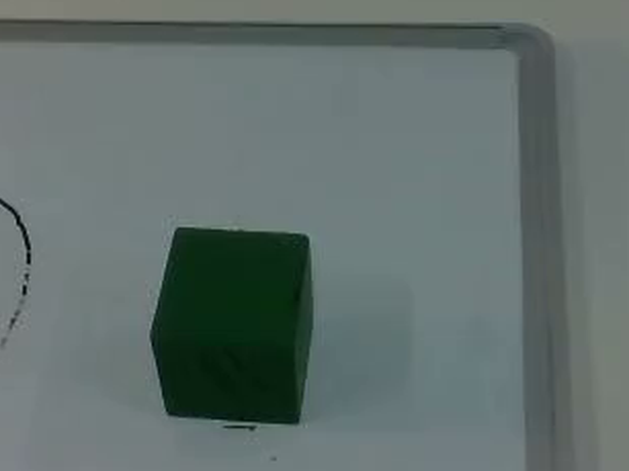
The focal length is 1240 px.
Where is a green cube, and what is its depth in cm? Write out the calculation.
Position in the image: (232, 320)
Edge pixels: (225, 418), (237, 232)
Size in the image = sqrt((237 - 225)**2 + (418 - 232)**2) = 186 px
Physical size ~ 6.6 cm
Distance = focal length * physical size / size in the image = 1240 * 6.6 / 186 = 44.0 cm
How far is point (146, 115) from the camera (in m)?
0.56
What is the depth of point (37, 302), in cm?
49.0
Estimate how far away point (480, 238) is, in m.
0.50
